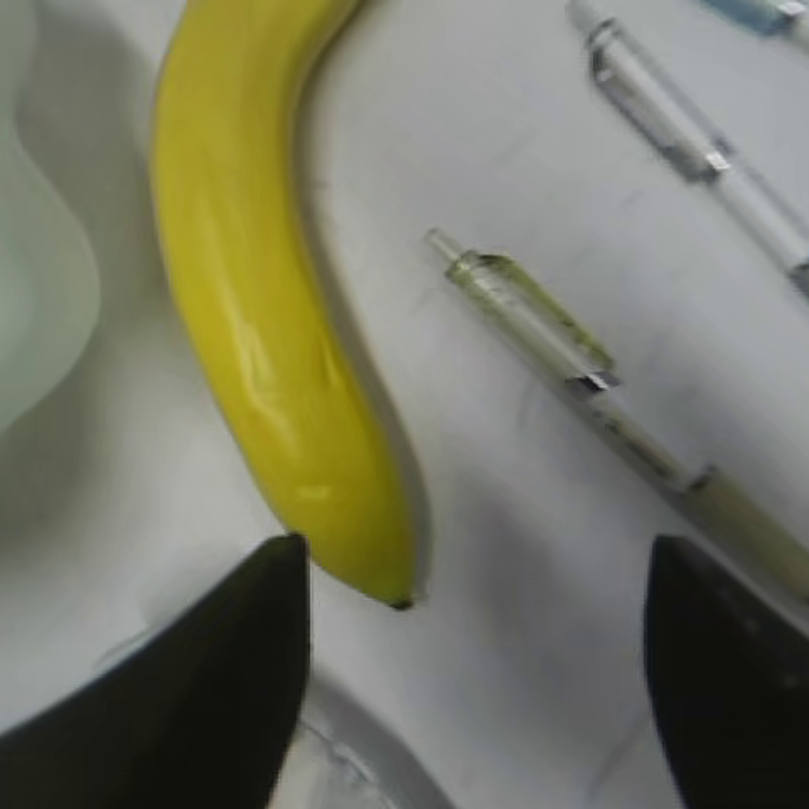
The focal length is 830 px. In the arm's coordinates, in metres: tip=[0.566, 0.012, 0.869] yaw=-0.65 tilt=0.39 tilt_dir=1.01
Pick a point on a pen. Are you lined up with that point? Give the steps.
Pen: pixel (541, 329)
Where the gripper would land: (478, 502)
Gap right in the image ≈ 0.016 m
Gap up in the image ≈ 0.046 m
Image right, in the arm's axes = (cos(yaw), sin(yaw)) = (cos(-0.65), sin(-0.65)) = (0.796, -0.605)
Image up, in the arm's axes = (-sin(yaw), cos(yaw)) = (0.605, 0.796)
Move = gap right * image right + gap up * image up = 0.016 * (0.796, -0.605) + 0.046 * (0.605, 0.796) = (0.041, 0.027) m
New position = tip + move = (0.566, 0.012) + (0.041, 0.027) = (0.607, 0.039) m
Distance to move = sqrt(0.041^2 + 0.027^2) = 0.049 m
Lined up (within 0.02 m)? 0.049 >= 0.02, so no
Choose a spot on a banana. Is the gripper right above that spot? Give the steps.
Banana: pixel (248, 295)
Where the gripper would land: (478, 502)
Gap right in the image ≈ -0.054 m
Gap up in the image ≈ 0.051 m
Image right, in the arm's axes = (cos(yaw), sin(yaw)) = (cos(-0.65), sin(-0.65)) = (0.796, -0.605)
Image up, in the arm's axes = (-sin(yaw), cos(yaw)) = (0.605, 0.796)
Move = gap right * image right + gap up * image up = -0.054 * (0.796, -0.605) + 0.051 * (0.605, 0.796) = (-0.012, 0.073) m
New position = tip + move = (0.566, 0.012) + (-0.012, 0.073) = (0.554, 0.085) m
Distance to move = sqrt((-0.012)^2 + 0.073^2) = 0.074 m
Lined up (within 0.02 m)? 0.074 >= 0.02, so no
